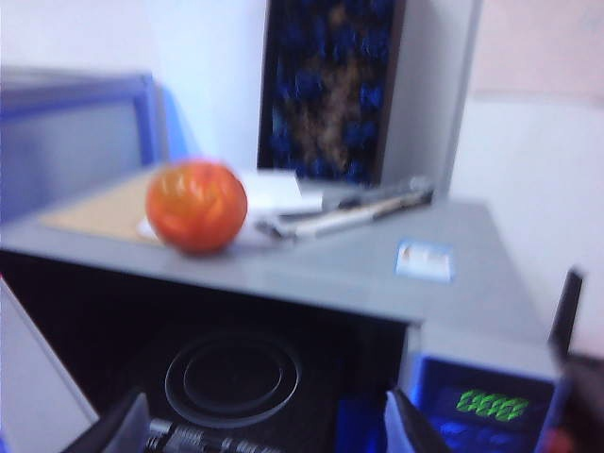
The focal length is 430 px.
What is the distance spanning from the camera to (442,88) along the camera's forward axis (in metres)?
0.778

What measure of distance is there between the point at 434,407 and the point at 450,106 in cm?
64.4

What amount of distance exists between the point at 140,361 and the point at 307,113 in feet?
1.527

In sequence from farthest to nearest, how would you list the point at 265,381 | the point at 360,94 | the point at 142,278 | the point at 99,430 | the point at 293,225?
1. the point at 360,94
2. the point at 265,381
3. the point at 293,225
4. the point at 142,278
5. the point at 99,430

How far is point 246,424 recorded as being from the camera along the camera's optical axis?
18.13 inches

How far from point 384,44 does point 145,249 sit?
1.734 ft

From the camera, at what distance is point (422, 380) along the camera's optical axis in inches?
10.16

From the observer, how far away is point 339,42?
71.9cm

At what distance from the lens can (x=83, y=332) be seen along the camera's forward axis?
476mm

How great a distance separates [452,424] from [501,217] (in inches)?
17.77

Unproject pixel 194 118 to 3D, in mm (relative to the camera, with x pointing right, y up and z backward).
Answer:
(-243, 230, -929)

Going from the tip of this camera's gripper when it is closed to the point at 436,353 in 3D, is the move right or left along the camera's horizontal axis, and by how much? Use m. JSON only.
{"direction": "right", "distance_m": 0.084}

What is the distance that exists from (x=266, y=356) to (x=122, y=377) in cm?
17.4

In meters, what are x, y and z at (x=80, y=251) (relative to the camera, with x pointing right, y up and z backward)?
(-0.181, -0.021, -0.345)

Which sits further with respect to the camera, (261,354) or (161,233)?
(261,354)

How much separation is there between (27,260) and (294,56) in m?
0.542

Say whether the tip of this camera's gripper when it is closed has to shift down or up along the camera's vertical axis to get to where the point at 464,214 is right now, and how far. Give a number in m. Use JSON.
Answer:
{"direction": "up", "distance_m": 0.049}

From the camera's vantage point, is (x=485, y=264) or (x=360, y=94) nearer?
(x=485, y=264)

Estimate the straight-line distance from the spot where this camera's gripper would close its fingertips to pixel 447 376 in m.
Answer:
0.188

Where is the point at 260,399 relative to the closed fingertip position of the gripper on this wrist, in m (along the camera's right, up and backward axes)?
(-0.044, -0.163, -0.397)

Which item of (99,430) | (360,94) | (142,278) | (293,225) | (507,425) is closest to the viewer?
(99,430)

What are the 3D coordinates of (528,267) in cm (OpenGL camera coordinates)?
(34.1, -6.5, -66.3)

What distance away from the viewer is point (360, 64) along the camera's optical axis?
71.6 cm

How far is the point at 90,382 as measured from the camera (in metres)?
0.498

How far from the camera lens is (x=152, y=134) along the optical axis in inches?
35.35

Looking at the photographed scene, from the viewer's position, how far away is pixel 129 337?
57.0 centimetres

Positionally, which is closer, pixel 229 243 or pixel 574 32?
pixel 229 243
